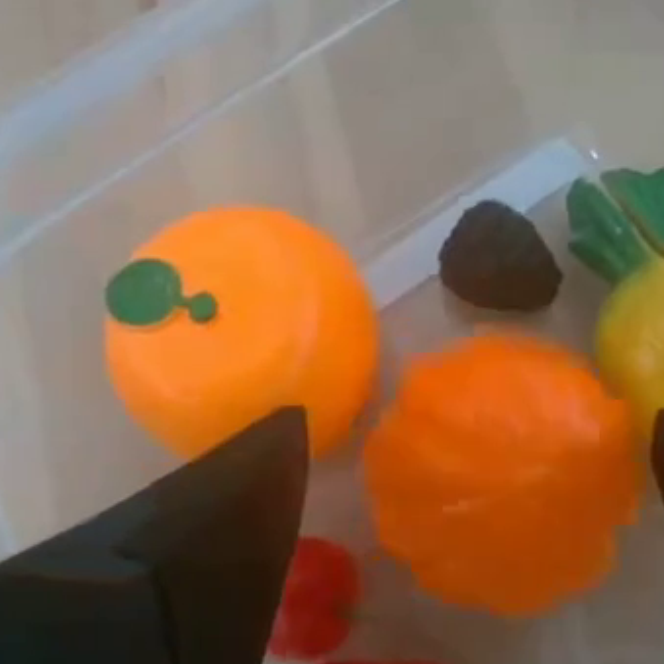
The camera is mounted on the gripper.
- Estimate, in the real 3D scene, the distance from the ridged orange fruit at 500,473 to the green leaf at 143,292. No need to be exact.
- About 7 centimeters.
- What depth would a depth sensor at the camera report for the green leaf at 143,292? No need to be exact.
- About 11 centimeters.
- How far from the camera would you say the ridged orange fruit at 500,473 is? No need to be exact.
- About 11 centimeters.
